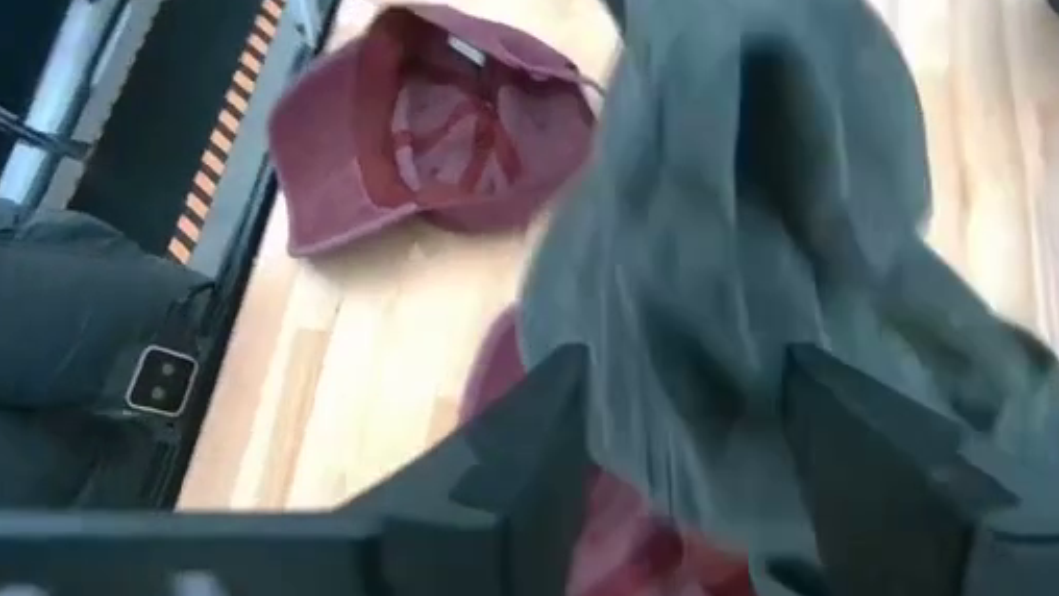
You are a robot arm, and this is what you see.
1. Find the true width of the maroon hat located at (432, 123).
170 millimetres
